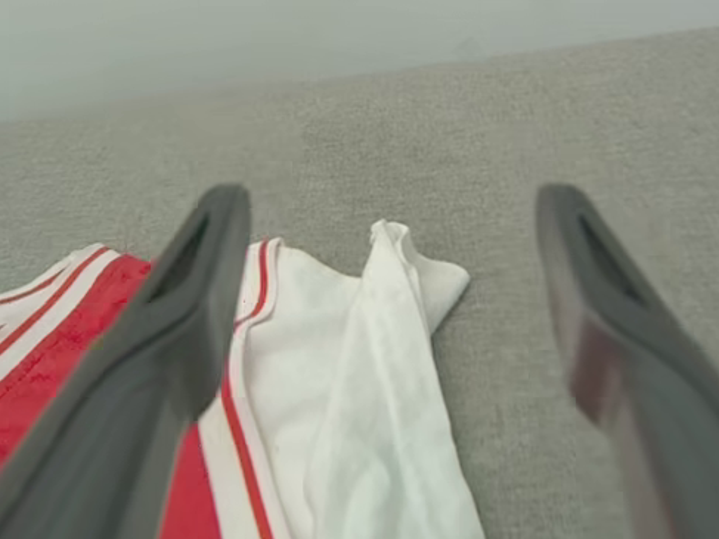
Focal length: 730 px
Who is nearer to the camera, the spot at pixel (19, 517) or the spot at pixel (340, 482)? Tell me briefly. It's the spot at pixel (19, 517).
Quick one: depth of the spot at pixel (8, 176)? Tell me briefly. Close to 0.397 metres.
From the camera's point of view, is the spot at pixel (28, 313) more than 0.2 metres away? Yes.
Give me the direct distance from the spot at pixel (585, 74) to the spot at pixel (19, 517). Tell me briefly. I get 0.361 metres.
